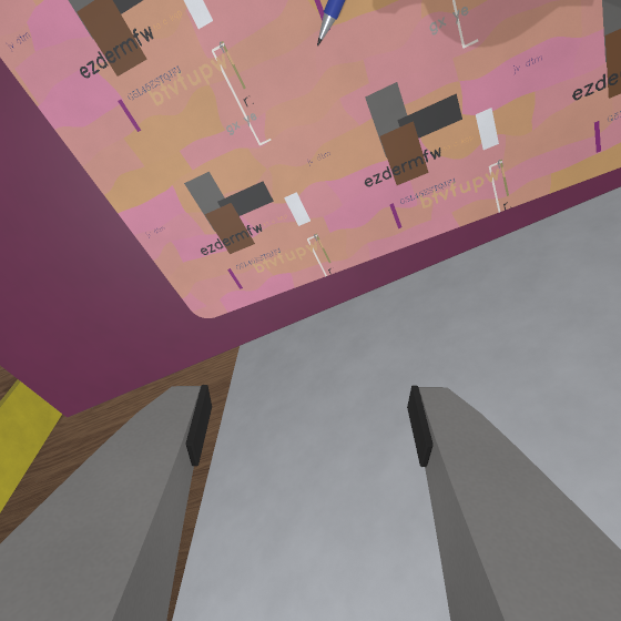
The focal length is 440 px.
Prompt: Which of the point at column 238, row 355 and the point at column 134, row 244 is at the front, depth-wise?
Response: point at column 134, row 244

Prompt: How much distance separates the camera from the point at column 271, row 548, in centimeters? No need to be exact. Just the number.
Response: 58

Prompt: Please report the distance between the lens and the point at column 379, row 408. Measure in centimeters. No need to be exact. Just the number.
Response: 67

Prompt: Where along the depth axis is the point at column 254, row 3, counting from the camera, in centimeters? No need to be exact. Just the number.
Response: 28

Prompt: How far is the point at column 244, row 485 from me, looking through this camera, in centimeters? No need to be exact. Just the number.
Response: 69

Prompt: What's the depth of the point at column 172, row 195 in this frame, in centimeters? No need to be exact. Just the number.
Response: 36

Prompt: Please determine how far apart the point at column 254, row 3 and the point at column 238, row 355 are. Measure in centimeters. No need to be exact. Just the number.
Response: 78

